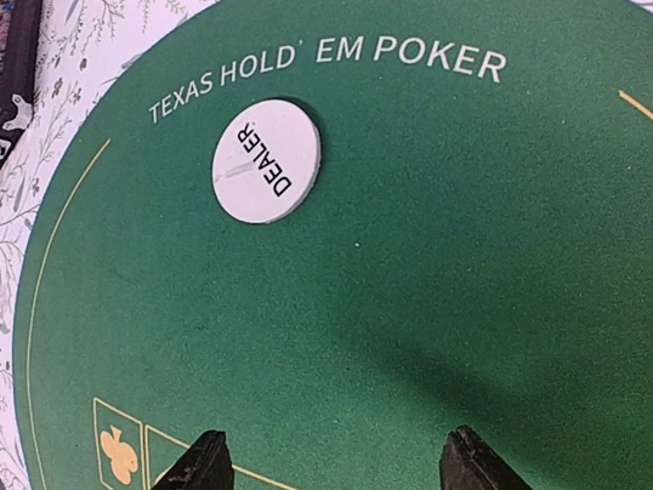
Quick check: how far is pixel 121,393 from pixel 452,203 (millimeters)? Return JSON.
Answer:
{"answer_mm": 176}
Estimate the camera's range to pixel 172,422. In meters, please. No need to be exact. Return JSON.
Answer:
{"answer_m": 0.16}
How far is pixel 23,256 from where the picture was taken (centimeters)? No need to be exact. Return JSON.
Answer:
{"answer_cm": 25}
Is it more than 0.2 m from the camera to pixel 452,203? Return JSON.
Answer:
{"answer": false}
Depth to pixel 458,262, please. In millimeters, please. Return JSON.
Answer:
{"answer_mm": 117}
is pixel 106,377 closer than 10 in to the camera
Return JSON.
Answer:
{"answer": true}
